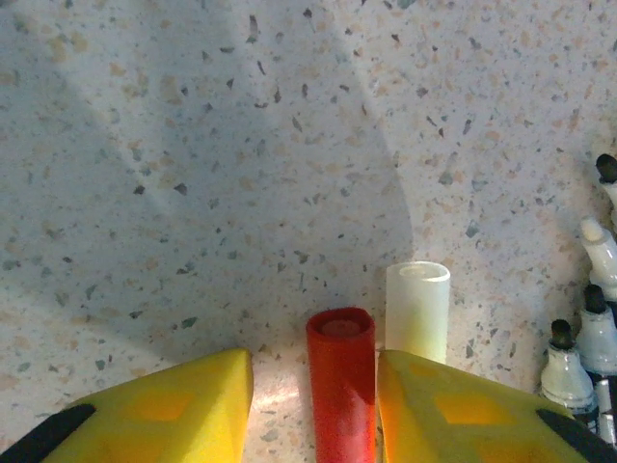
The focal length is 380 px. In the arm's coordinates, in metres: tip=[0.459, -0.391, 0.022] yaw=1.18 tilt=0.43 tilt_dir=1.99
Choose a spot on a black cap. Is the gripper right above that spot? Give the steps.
Black cap: at (594, 296)
Going straight down, the gripper lands at: (313, 368)
Offset right in the picture ≈ 0.084 m
Offset up in the picture ≈ 0.012 m
Picture right, in the arm's axes = (cos(yaw), sin(yaw)) = (cos(1.18), sin(1.18)) = (0.381, 0.925)
Picture up, in the arm's axes = (-sin(yaw), cos(yaw)) = (-0.925, 0.381)
Move = offset right × picture right + offset up × picture up = 0.084 × (0.381, 0.925) + 0.012 × (-0.925, 0.381) = (0.021, 0.082) m
Goal = tip + move = (0.459, -0.391) + (0.021, 0.082) = (0.480, -0.309) m
Distance to move = √(0.021² + 0.082²) = 0.085 m
Lined up (within 0.02 m)? 0.085 ≥ 0.02, so no
